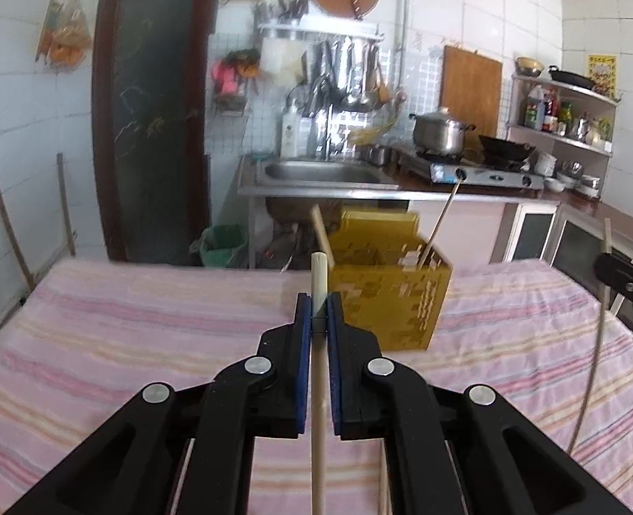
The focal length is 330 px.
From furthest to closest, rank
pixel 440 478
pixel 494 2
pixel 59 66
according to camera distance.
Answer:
pixel 494 2
pixel 59 66
pixel 440 478

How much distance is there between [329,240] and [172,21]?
4.866 ft

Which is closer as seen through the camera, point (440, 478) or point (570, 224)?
point (440, 478)

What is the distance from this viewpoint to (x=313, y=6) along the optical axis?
1205mm

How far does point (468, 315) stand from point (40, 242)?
1.761 m

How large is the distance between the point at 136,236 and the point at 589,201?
2.630 meters

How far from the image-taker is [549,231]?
4.537 feet

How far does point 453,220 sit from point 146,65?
1594 mm

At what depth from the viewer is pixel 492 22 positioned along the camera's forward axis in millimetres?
1350

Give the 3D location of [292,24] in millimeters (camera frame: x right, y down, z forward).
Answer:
(-111, -1028, 1181)

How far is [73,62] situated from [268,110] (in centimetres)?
107.8

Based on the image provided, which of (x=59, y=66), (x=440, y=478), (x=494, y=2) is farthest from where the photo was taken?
(x=494, y=2)

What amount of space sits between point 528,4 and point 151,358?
2.540 metres

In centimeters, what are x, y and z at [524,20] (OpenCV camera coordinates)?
(135.4, -147.0, 135.8)

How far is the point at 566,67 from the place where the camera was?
1.496 meters

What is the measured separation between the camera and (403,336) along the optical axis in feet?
1.321

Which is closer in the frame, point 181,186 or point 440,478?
point 440,478

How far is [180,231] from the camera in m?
1.657

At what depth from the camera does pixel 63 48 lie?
95.8 cm

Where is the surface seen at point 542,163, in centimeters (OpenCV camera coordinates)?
(144.1, -55.3, 164.8)

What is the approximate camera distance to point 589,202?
1377 millimetres

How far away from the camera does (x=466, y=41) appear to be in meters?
1.395

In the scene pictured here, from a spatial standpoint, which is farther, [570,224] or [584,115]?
[584,115]
